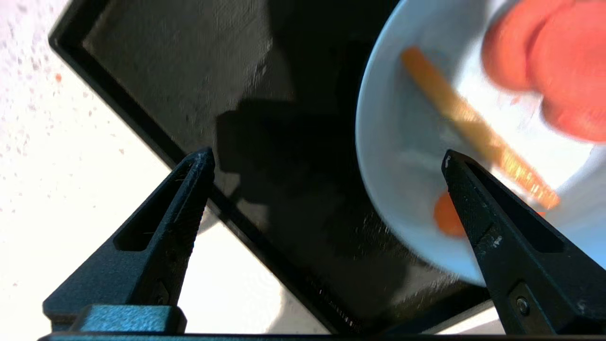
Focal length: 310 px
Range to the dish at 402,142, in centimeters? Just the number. 14.4
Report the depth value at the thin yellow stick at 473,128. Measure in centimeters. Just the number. 13.5
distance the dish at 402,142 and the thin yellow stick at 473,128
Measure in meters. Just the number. 0.031
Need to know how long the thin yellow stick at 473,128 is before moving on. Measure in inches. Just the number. 3.9
